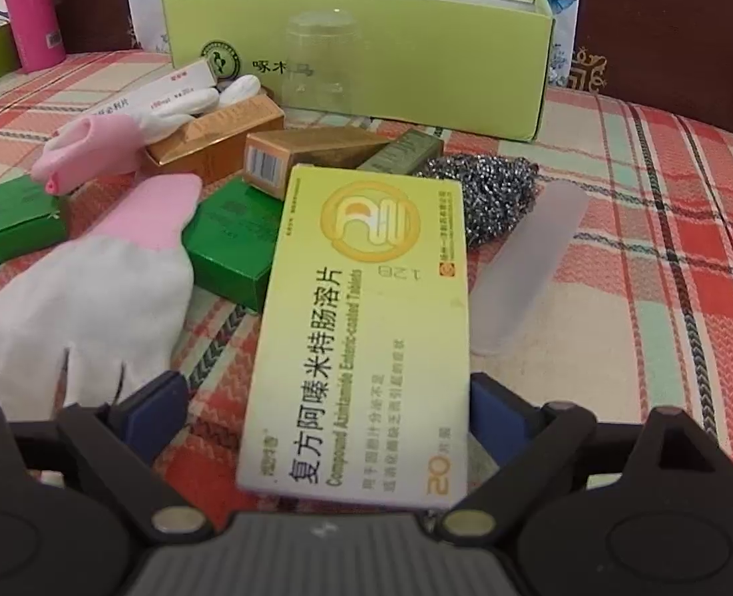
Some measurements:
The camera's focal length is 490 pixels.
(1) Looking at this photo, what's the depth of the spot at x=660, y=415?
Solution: The camera is 8.3 cm from the spot at x=660, y=415.
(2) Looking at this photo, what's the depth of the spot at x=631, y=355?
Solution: It's roughly 19.2 cm from the lens.
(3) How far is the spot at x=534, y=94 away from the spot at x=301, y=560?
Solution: Roughly 30.2 cm in a straight line.
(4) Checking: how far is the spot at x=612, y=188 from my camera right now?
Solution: Somewhere near 28.2 cm.
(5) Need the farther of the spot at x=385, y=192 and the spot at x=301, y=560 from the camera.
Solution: The spot at x=385, y=192 lies farther out.
